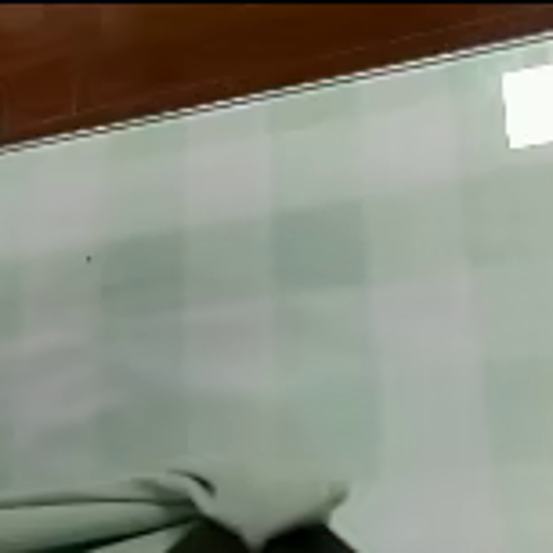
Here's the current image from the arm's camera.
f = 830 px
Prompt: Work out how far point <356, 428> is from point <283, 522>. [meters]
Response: 0.148 m

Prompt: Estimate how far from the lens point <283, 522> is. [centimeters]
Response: 16.9 cm

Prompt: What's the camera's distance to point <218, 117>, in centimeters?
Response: 39.3 cm

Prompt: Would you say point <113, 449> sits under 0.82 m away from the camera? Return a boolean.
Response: true

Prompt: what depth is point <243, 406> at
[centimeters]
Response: 32.8 cm

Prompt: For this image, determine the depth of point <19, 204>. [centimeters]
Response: 39.5 cm

